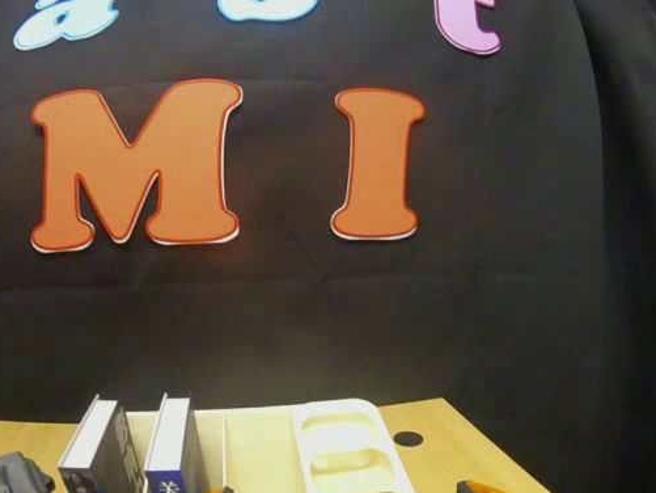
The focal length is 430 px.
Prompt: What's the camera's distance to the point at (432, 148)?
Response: about 68.7cm

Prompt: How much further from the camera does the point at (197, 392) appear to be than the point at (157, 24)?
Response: about 14.6cm

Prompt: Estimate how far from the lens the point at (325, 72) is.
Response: about 62.4cm

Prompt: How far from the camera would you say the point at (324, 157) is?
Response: about 65.6cm

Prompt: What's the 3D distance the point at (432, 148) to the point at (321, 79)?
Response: about 22.7cm

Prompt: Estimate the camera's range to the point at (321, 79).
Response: about 62.6cm

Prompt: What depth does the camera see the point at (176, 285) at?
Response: about 65.4cm

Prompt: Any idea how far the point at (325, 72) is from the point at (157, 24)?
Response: about 29.3cm

